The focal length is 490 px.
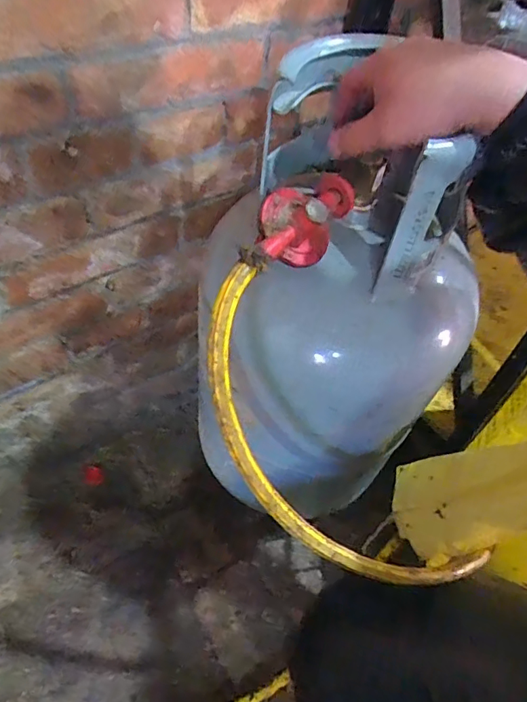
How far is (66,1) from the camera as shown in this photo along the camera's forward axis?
438 millimetres

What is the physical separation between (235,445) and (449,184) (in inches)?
9.86

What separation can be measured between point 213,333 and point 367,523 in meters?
0.62

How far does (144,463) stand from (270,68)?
65.8cm

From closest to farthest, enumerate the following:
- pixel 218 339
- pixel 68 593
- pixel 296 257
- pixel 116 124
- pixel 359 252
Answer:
pixel 218 339, pixel 296 257, pixel 359 252, pixel 116 124, pixel 68 593

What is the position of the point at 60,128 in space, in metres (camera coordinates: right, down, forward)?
(-0.204, -0.223, 0.493)

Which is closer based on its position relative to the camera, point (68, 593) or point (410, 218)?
point (410, 218)

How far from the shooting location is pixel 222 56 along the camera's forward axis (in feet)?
1.80

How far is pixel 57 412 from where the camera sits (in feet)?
2.50

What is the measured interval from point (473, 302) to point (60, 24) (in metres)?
0.47

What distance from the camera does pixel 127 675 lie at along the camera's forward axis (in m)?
0.70

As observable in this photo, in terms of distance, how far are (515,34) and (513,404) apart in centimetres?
44.4

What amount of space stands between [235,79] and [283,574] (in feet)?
2.31

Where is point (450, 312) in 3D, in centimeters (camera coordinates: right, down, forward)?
(18.9, -4.0, 50.3)

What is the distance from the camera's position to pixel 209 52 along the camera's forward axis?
1.770 ft

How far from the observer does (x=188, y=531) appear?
32.42 inches

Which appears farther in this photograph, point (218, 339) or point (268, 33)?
point (268, 33)

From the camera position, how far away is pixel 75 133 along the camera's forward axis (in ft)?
1.66

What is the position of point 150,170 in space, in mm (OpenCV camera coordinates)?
(-135, -215, 586)

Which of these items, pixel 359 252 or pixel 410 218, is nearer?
pixel 410 218

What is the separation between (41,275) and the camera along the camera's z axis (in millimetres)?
590

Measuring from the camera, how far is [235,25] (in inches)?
20.93

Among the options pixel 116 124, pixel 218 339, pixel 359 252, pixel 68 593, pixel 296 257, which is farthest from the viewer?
pixel 68 593
